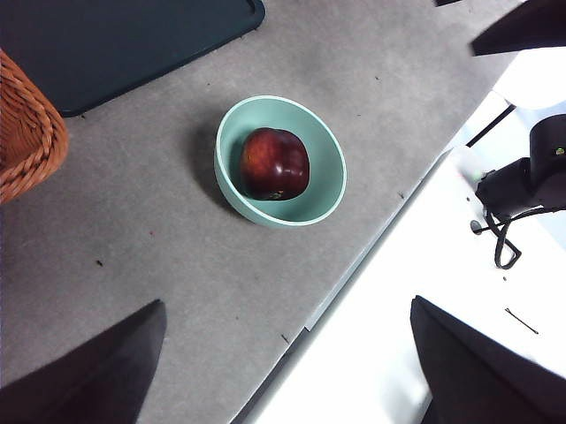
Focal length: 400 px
Which side would I find the wicker basket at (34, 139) on relative to my fingers, left or right?
Left
Is the bowl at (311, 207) positioned less than 0.1 m from the arm's fingertips? (yes/no)
No
How should the TCP move vertically in its camera image, up or down, to point straight at the wicker basket?
Up
How far does the arm still need to advance before the fingertips are even with the wicker basket?
Approximately 0.149 m
